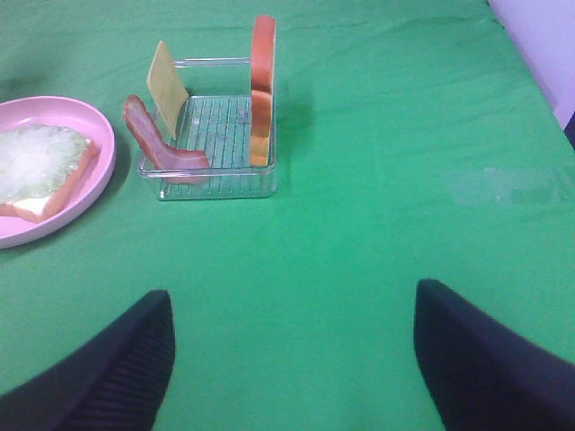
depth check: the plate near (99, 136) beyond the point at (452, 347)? yes
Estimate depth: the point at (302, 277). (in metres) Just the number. 0.403
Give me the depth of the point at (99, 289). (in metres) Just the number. 0.401
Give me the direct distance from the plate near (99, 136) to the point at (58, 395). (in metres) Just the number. 0.487
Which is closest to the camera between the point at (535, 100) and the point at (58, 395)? point at (58, 395)
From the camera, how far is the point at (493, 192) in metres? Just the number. 0.463
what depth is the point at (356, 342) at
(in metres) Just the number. 0.363
